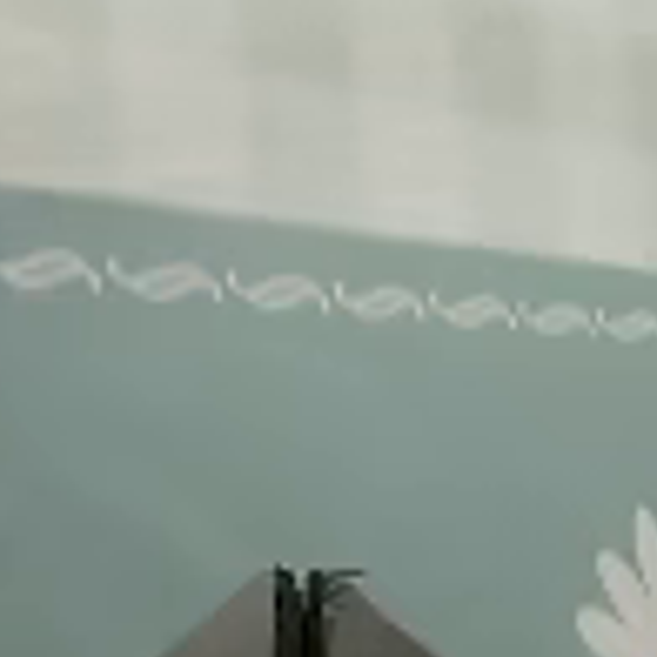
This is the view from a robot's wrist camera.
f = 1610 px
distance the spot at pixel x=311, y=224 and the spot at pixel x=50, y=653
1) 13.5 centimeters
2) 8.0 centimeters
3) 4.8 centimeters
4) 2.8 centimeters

1

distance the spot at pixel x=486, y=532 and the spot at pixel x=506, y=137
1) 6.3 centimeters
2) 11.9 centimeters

2

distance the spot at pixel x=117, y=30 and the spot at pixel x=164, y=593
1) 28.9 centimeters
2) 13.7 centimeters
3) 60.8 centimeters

2

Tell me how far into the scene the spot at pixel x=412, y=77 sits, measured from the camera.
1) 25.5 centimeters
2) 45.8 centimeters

2

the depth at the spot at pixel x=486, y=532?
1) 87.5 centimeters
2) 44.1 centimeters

2

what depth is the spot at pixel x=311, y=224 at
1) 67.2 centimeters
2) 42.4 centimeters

2

